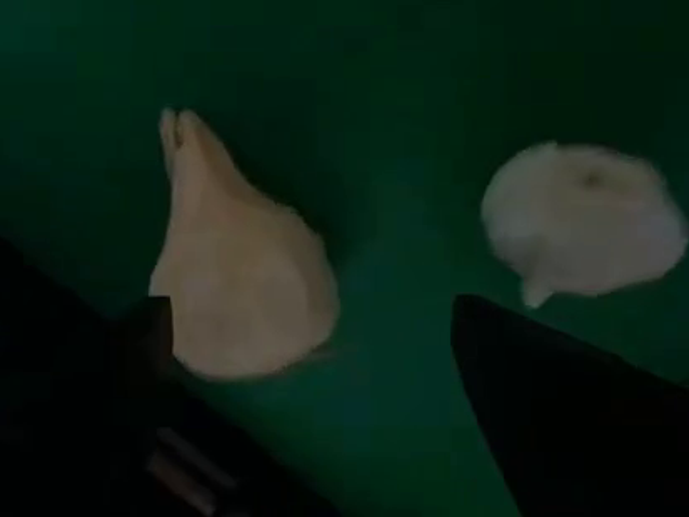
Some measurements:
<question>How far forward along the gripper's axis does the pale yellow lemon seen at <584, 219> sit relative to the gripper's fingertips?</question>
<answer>0.9 cm</answer>
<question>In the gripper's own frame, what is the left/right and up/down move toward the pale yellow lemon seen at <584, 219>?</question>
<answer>right by 5.6 cm, up by 1.8 cm</answer>
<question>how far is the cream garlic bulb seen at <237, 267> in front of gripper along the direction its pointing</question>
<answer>3.0 cm</answer>
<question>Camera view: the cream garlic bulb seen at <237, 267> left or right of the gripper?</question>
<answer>left</answer>
